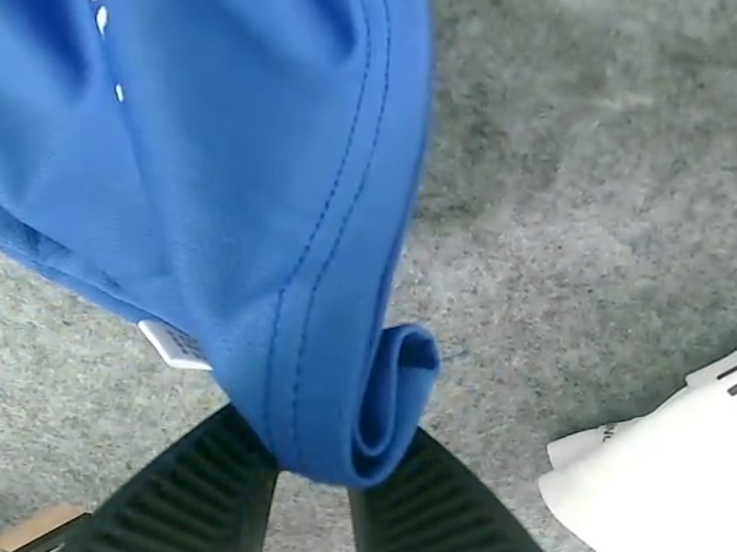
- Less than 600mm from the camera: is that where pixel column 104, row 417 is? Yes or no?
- yes
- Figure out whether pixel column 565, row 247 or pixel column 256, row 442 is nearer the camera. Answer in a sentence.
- That would be pixel column 256, row 442.
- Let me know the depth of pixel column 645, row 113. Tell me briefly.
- Roughly 164mm from the viewpoint.
